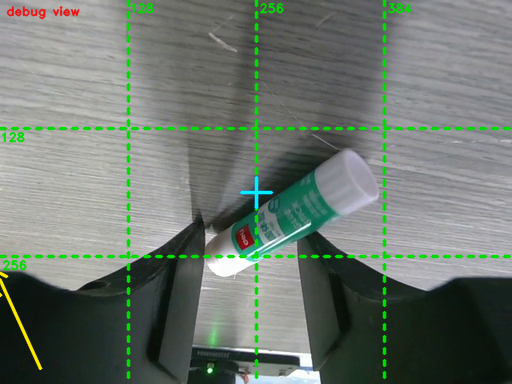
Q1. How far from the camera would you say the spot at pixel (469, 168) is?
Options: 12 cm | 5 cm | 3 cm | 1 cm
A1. 12 cm

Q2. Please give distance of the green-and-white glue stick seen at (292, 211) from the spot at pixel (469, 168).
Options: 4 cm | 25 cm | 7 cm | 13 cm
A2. 7 cm

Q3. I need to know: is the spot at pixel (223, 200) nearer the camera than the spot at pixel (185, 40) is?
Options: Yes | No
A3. No

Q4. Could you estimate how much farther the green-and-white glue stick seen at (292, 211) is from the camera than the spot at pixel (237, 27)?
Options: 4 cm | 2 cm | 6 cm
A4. 4 cm

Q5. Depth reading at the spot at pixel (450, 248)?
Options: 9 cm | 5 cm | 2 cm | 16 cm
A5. 16 cm

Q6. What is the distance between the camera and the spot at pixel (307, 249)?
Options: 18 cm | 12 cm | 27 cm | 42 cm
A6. 12 cm

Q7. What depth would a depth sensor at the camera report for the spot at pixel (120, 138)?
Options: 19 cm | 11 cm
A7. 11 cm

